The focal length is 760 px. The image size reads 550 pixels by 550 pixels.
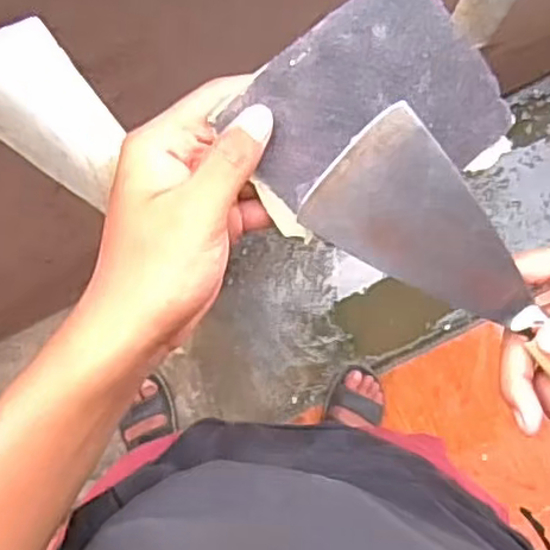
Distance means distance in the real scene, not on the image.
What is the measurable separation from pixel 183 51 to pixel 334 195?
32.2cm

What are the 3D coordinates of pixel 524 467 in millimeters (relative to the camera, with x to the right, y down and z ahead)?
(500, 385, 1491)

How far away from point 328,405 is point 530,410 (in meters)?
1.167

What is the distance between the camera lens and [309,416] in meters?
1.545

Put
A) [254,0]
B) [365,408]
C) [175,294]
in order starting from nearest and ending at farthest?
[175,294]
[254,0]
[365,408]

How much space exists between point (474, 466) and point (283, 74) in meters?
1.295

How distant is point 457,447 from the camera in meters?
1.508

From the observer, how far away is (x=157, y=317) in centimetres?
33.7

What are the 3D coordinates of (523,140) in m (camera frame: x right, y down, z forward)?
(0.507, -0.274, 1.545)

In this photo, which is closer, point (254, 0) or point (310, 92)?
point (310, 92)

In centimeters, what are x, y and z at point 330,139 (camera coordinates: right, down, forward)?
(2.7, -6.4, 36.3)

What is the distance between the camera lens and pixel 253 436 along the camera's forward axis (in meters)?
0.553

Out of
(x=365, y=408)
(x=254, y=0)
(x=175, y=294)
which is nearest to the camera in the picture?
(x=175, y=294)

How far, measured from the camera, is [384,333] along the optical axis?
1528 mm

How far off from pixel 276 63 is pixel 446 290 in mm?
131

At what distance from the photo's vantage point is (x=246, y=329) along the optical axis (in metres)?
1.532

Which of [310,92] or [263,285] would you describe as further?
[263,285]

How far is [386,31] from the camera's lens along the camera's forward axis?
0.343m

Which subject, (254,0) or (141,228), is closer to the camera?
(141,228)

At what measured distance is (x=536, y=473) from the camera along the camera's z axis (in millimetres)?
1493

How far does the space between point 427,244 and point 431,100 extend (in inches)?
2.65

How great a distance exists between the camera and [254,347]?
1.535 m

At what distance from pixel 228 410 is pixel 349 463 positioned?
105.1 centimetres
